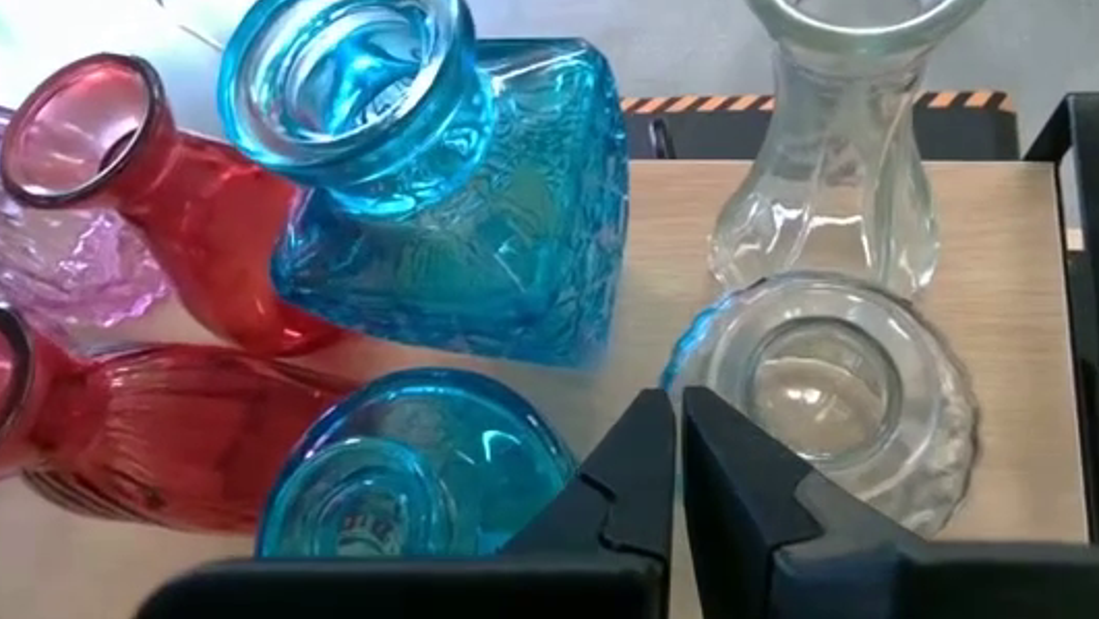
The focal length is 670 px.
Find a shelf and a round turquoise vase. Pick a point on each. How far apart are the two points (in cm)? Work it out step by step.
Shelf: at (1004, 342), depth ≈ 19.3 cm
Round turquoise vase: at (402, 477), depth ≈ 12.0 cm
Offset across the image ≈ 15.3 cm
Depth offset = 19.3 − 12.0 = 7.3 cm
Straight-line distance = √(offset across the image² + depth offset²) = √(15.3² + 7.3²) = 17.0 cm
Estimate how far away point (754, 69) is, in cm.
143.8
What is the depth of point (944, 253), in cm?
20.5
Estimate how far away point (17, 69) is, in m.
1.954
